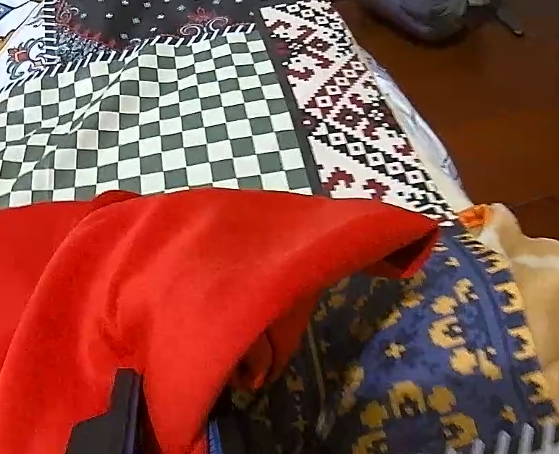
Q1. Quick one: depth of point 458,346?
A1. Roughly 0.150m.

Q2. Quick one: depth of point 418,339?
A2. Roughly 0.157m.

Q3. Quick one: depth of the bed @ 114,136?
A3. Roughly 0.288m.

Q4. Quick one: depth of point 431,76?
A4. Roughly 1.055m.

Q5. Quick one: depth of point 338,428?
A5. Roughly 0.144m.

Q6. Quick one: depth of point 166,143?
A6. Roughly 0.284m.

